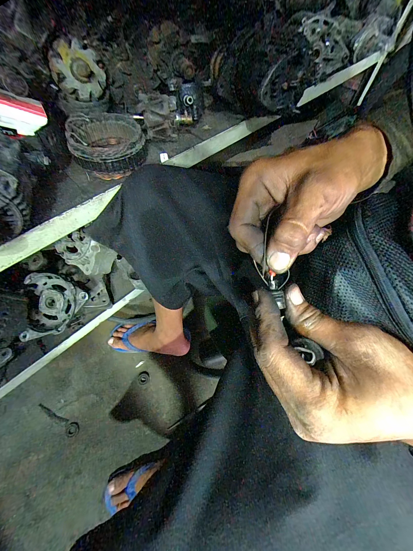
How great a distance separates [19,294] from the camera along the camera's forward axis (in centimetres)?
52.7

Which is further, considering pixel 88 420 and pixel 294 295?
pixel 88 420

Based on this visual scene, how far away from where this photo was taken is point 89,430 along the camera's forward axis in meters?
0.608

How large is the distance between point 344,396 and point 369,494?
0.349 feet

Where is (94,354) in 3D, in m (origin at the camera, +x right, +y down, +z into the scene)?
(-0.344, 0.243, 0.698)

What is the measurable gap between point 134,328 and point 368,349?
639 mm

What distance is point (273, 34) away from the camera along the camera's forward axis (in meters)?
0.617

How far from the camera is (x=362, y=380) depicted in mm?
134

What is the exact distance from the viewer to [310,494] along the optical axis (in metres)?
0.165

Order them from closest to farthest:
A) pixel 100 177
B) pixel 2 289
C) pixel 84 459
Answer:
pixel 100 177, pixel 2 289, pixel 84 459

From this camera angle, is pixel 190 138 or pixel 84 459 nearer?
pixel 190 138

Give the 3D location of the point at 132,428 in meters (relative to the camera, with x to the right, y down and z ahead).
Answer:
(-0.199, 0.413, 0.614)

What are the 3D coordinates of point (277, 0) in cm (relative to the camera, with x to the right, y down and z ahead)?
(17.5, -68.1, 56.6)

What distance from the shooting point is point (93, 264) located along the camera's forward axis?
1.760 ft

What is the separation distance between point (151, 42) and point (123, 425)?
2.923 feet

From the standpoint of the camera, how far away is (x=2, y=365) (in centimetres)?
50.9

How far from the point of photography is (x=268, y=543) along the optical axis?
152 mm

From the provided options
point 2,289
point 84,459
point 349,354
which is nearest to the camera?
point 349,354

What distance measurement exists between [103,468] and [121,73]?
0.889 meters

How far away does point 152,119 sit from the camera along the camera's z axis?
0.434 metres

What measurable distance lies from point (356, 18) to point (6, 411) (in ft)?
5.084

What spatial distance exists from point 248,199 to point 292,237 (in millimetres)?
49

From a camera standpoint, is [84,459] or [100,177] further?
[84,459]
